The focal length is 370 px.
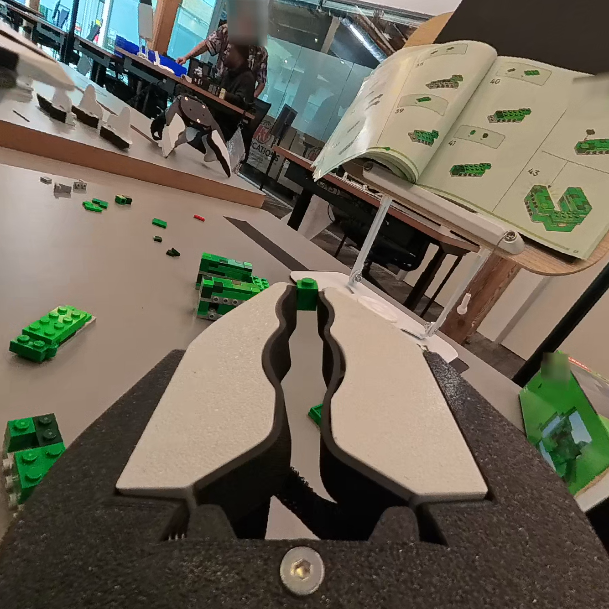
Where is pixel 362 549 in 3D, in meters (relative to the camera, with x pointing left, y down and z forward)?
(-0.008, 0.035, 0.051)

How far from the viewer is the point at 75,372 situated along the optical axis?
0.204m

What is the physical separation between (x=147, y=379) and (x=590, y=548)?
0.088 meters

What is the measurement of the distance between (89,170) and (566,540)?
2.029ft

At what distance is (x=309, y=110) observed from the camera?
4965 millimetres

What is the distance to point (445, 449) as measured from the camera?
0.069 metres

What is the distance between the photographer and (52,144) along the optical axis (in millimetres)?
488

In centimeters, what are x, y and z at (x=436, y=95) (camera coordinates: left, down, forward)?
(-14.4, -22.8, 41.0)

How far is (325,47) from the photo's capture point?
4780 mm

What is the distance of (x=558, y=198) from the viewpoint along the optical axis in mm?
372

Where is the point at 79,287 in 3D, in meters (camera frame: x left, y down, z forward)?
(0.168, -0.012, 0.275)

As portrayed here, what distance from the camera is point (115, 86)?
402.9 cm

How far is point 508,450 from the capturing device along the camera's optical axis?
0.069m

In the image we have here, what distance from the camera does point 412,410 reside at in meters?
0.077

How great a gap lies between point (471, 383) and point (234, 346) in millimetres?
428
